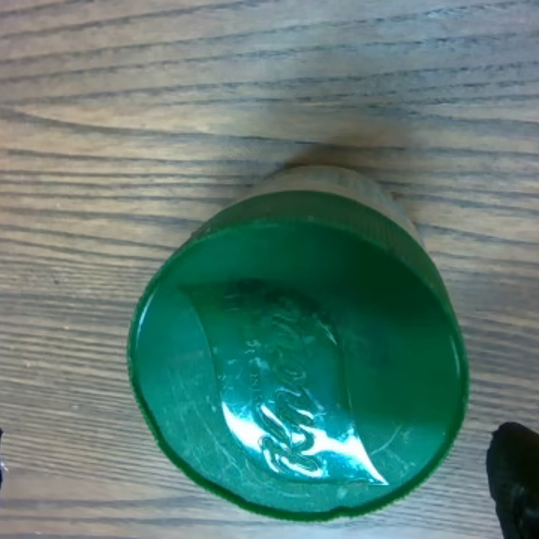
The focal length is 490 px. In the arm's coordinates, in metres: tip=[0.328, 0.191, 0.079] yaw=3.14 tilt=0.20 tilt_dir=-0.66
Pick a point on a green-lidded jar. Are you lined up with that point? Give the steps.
Green-lidded jar: at (298, 358)
Going straight down, the gripper lands at: (256, 440)
Gap right in the image ≈ 0.008 m
Gap up in the image ≈ 0.019 m
Image right, in the arm's axes = (cos(yaw), sin(yaw)) = (cos(3.14), sin(3.14)) = (-1.000, 0.002)
Image up, in the arm's axes = (-sin(yaw), cos(yaw)) = (-0.002, -1.000)
Move = gap right * image right + gap up * image up = 0.008 * (-1.000, 0.002) + 0.019 * (-0.002, -1.000) = (-0.008, -0.019) m
New position = tip + move = (0.328, 0.191) + (-0.008, -0.019) = (0.320, 0.172) m
Distance to move = sqrt((-0.008)^2 + (-0.019)^2) = 0.021 m
Lined up (within 0.02 m)? 0.021 >= 0.02, so no
